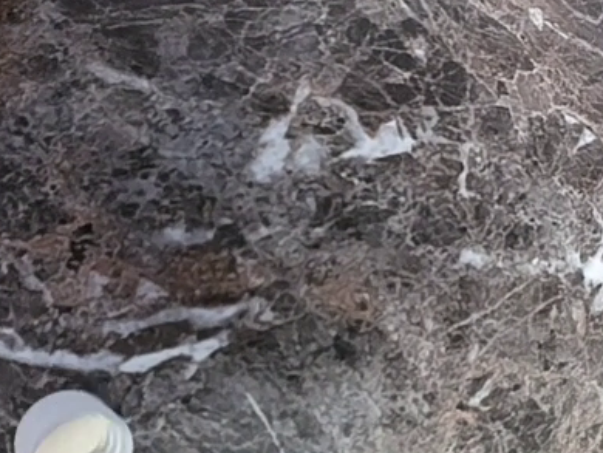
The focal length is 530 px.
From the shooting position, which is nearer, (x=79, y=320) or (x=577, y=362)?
(x=79, y=320)

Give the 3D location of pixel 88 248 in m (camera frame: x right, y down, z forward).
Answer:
(-0.050, 0.005, 0.118)

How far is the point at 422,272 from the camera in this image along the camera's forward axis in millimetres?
140

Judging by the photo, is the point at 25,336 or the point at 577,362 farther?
the point at 577,362

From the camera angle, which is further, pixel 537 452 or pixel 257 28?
pixel 537 452

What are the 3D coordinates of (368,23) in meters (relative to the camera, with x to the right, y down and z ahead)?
(0.018, -0.054, 0.136)

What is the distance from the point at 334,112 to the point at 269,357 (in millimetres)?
64

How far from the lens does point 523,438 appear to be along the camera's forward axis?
151 millimetres

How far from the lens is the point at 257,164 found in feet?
0.420

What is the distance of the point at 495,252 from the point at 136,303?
0.324 ft

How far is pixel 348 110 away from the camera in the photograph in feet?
0.440

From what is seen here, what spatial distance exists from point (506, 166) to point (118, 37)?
11.1cm

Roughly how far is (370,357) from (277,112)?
6.7cm

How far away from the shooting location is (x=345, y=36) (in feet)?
0.440

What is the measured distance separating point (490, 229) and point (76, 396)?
4.71 inches

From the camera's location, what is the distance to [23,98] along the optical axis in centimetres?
11.3

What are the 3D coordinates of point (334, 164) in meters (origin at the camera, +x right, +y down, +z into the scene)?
(0.008, -0.016, 0.133)

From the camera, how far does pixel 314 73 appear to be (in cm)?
13.2

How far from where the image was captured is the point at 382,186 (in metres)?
0.137

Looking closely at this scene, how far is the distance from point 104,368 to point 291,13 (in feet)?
0.330

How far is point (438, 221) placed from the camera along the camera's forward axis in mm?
141
